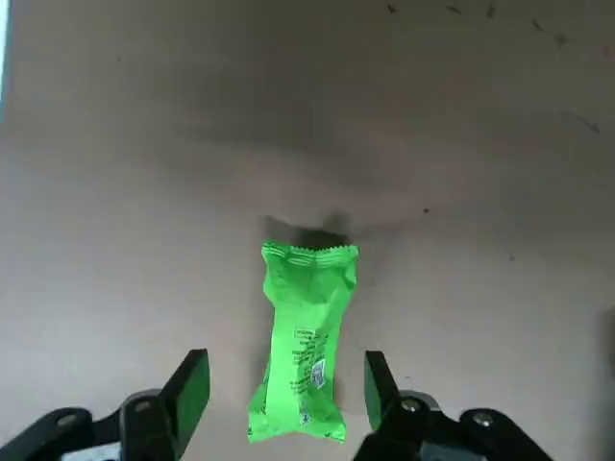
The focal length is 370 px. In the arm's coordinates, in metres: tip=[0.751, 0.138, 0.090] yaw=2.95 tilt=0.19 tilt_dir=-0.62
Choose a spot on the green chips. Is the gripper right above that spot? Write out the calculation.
Green chips: at (303, 341)
Where the gripper would land: (302, 339)
Error right in the picture ~ 0.000 m
Error up in the picture ~ -0.001 m
Picture right, in the arm's axes = (cos(yaw), sin(yaw)) = (cos(2.95), sin(2.95)) = (-0.982, 0.190)
Picture up, in the arm's axes = (-sin(yaw), cos(yaw)) = (-0.190, -0.982)
Move = error right * picture right + error up * picture up = 0.000 * (-0.982, 0.190) + (-0.001) * (-0.190, -0.982) = (0.000, 0.001) m
Target = tip + move = (0.751, 0.138) + (0.000, 0.001) = (0.751, 0.139) m
Distance to move = sqrt(0.000**2 + 0.001**2) = 0.001 m
Lined up (within 0.02 m)? 0.001 < 0.02, so yes
